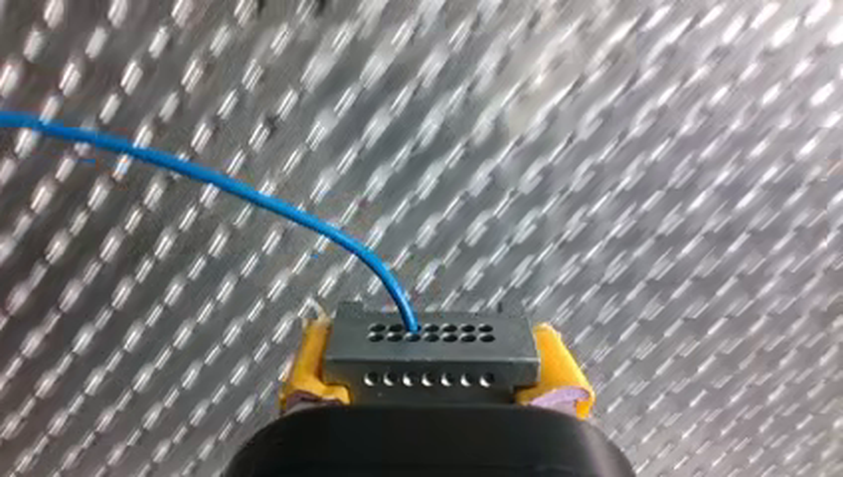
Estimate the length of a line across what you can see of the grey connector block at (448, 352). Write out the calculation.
Physical size ≈ 4.5 cm
Endpoints: (325, 352), (535, 352)
Apparent size = 535 − 325 = 210 px
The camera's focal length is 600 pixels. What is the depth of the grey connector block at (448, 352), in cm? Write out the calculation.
Distance = focal length × physical size ÷ apparent size = 600 × 4.5 ÷ 210 = 12.9 cm
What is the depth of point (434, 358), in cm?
12.7
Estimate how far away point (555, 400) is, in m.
0.128
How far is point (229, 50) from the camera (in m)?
0.202
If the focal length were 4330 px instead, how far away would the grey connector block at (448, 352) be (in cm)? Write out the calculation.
Distance = focal length × physical size ÷ apparent size = 4330 × 4.5 ÷ 210 = 92.8 cm
